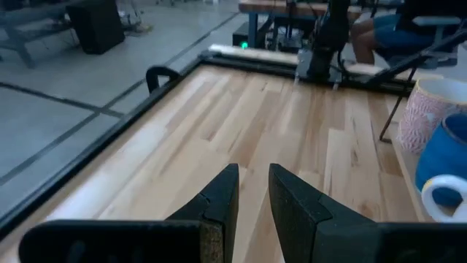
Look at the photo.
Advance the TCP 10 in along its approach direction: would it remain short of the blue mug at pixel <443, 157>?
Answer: No
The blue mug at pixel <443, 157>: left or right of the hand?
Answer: Pretty sure it's right.
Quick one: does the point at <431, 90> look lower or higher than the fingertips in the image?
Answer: The point at <431, 90> is higher in the image.
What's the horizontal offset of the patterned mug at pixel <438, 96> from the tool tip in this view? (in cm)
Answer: Should be 29.9 cm to the right.
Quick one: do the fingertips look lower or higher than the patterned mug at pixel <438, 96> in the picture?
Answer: In the picture, the fingertips appear lower than the patterned mug at pixel <438, 96>.
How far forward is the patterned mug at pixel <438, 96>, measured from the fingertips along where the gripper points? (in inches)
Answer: Roughly 10.2 in ahead of the tips.
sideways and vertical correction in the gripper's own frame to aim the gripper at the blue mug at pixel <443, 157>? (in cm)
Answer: You'd move 24.8 cm to the right and 7.2 cm down.
